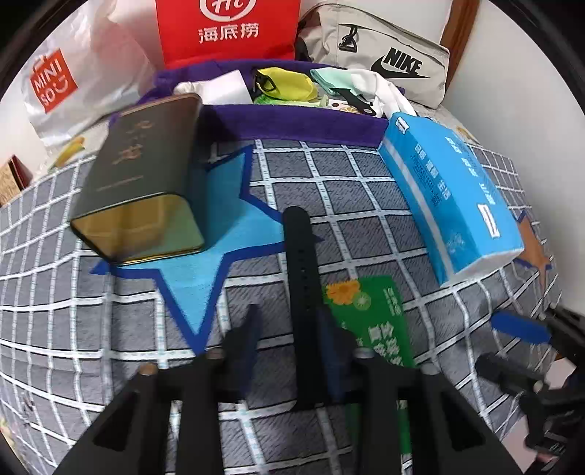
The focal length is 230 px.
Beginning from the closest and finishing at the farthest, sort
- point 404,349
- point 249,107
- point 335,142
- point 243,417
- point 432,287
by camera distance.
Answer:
point 243,417
point 404,349
point 432,287
point 249,107
point 335,142

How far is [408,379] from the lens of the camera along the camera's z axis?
6.1 centimetres

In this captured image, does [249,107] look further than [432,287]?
Yes

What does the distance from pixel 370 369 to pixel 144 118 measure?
0.20 metres

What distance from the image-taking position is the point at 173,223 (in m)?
0.11

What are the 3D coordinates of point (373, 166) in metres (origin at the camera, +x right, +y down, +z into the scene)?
(0.084, -0.086, 0.198)

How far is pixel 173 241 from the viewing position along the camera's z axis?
0.12 meters

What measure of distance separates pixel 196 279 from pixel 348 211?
12.1cm

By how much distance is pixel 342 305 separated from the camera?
0.13m

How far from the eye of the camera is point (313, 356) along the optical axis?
0.12 metres

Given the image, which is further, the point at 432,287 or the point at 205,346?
the point at 432,287

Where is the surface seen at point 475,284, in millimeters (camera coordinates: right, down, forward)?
(166, 27, 148)

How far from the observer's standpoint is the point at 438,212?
13.8cm

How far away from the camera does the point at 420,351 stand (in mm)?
121

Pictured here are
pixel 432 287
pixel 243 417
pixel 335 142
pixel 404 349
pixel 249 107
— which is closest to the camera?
pixel 243 417

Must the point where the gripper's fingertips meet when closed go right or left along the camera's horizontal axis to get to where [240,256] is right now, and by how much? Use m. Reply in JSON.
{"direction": "left", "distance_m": 0.030}

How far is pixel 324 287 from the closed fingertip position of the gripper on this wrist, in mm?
27

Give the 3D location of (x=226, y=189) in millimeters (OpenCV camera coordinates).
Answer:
(-48, -50, 165)

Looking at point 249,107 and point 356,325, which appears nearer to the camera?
point 356,325

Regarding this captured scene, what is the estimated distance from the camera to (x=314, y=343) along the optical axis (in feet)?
0.39

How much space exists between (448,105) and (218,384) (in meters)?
0.83

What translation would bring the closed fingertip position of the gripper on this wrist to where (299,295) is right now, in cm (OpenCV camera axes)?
(0.6, -1.0, 0.0)

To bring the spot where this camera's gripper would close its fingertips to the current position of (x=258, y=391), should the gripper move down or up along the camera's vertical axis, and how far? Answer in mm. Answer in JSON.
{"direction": "down", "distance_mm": 40}

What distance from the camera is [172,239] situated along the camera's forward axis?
0.399 ft

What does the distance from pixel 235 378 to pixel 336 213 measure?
0.14 m

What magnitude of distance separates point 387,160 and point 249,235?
158mm

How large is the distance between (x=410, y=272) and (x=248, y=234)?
0.399 ft
